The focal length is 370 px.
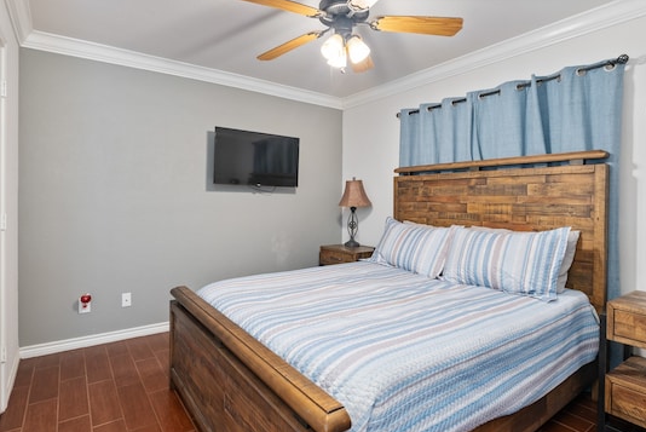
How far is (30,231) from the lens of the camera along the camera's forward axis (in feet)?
8.68

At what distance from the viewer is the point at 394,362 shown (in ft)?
4.32

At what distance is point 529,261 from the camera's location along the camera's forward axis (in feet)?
7.78

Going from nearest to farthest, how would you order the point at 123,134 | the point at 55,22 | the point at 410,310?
the point at 410,310
the point at 55,22
the point at 123,134

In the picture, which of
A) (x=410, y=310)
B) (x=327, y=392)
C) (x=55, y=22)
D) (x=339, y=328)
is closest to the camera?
(x=327, y=392)

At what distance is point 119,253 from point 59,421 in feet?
4.61

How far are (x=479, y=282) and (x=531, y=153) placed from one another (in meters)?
1.10

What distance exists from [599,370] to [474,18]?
2331 millimetres

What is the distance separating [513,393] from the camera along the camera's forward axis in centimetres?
168

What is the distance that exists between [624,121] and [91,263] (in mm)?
4016

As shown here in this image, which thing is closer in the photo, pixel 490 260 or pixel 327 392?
pixel 327 392

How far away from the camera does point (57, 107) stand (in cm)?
274

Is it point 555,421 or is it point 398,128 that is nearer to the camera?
point 555,421

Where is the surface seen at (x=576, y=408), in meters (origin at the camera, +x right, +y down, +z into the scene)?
(1.53, 1.17, 2.31)

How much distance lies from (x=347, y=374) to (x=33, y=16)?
3.03 meters

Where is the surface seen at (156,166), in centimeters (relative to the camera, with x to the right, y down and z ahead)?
(-150, -45, 320)

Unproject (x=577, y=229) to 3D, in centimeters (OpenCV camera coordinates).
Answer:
(170, 9, 256)

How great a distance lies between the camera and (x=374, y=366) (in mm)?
1283

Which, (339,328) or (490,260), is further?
(490,260)

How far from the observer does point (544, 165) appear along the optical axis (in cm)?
278

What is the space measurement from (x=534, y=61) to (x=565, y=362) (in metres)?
2.17

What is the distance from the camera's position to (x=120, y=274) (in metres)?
3.04

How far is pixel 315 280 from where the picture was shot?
251 cm
